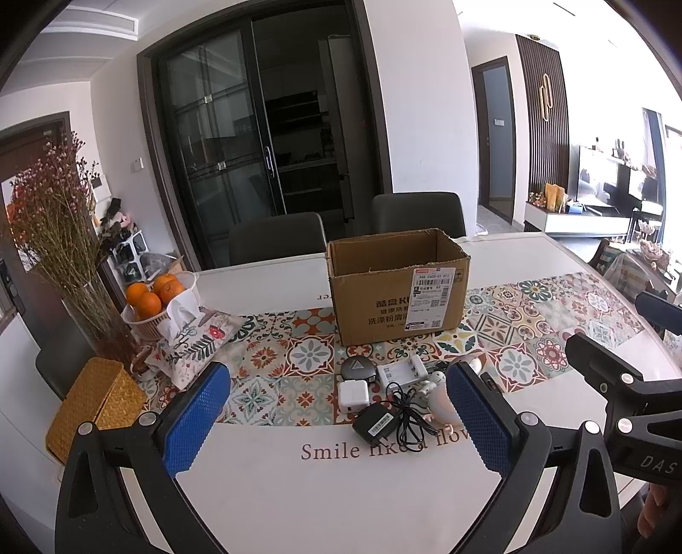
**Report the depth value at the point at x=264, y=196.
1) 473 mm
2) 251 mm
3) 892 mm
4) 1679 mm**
4)

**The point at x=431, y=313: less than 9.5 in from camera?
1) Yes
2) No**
2)

